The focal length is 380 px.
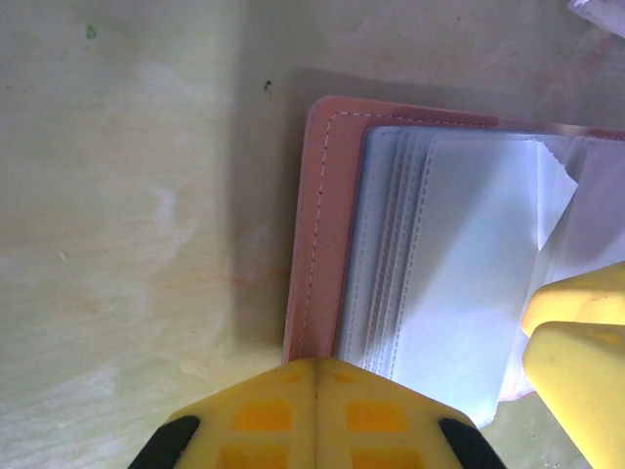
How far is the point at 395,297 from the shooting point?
0.09m

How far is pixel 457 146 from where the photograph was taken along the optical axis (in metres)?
0.08

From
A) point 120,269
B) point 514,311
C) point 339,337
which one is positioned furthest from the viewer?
point 514,311

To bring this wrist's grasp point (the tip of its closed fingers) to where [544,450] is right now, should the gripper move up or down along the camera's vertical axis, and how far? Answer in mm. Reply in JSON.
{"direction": "down", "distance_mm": 100}

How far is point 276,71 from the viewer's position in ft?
0.23

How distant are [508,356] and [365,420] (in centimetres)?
8.0

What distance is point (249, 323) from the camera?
0.280 ft

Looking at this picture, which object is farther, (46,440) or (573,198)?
(573,198)

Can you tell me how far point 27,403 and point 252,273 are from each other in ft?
0.15

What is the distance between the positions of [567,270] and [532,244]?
0.115 feet

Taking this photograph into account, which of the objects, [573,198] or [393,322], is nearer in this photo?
[393,322]

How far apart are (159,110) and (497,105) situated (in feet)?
0.29

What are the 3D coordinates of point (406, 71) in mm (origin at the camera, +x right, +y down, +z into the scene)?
(21, -37, 86)

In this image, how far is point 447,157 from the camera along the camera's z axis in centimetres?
8.3

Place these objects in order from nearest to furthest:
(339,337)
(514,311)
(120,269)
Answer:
(120,269)
(339,337)
(514,311)

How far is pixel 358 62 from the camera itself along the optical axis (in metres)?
0.08

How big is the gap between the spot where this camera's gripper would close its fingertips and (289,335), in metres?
0.01

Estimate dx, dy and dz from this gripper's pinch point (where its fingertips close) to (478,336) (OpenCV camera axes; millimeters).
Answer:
(47, 0, 15)

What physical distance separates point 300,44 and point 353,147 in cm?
2.1

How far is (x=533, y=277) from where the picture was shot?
119 millimetres

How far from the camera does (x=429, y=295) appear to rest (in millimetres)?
94

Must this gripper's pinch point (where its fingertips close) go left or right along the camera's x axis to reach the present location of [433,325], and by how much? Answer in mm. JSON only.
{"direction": "right", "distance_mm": 30}

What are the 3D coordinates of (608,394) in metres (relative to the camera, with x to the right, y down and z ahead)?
(0.061, 0.033, 0.078)

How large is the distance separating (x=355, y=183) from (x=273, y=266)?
25 millimetres

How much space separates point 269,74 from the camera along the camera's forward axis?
0.230 ft

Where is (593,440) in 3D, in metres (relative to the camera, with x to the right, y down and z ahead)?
(0.060, 0.044, 0.081)

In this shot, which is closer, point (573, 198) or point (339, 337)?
point (339, 337)
